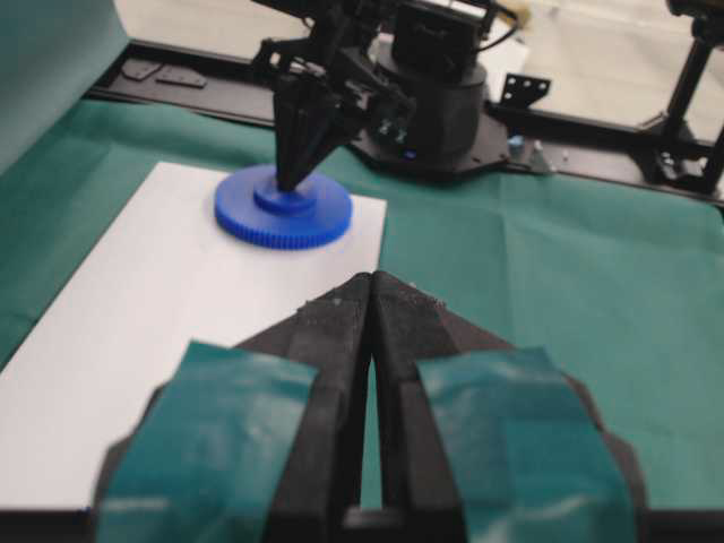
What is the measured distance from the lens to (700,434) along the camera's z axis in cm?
48.6

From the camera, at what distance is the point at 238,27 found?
2.969m

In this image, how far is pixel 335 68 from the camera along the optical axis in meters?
0.541

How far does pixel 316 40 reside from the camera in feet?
1.770

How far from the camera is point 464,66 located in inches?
27.53

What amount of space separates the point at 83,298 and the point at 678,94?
2.265 ft

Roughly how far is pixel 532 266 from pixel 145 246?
1.061 feet

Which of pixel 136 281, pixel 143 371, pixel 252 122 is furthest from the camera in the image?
pixel 252 122

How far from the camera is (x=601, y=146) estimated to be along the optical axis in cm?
85.8

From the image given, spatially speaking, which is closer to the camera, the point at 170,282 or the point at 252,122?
the point at 170,282

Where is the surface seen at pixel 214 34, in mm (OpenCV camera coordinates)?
(-541, -928, 2867)

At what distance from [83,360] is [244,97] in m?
0.458

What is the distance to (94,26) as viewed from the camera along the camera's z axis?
79.6 cm

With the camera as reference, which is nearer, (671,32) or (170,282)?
(170,282)

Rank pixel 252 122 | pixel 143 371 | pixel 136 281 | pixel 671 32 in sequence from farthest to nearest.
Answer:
pixel 671 32
pixel 252 122
pixel 136 281
pixel 143 371

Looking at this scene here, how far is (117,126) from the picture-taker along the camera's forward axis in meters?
0.714

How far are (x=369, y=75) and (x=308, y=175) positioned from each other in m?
0.106

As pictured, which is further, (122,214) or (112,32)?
(112,32)

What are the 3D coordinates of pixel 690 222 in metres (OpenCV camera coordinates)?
(0.334, -0.044, 0.704)

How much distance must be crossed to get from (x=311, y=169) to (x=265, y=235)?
0.227 ft

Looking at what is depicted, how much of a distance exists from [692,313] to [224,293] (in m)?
0.385

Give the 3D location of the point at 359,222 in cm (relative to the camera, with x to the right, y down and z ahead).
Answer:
(0.8, -4.0, 63.8)

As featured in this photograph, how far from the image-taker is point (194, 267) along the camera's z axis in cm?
55.4
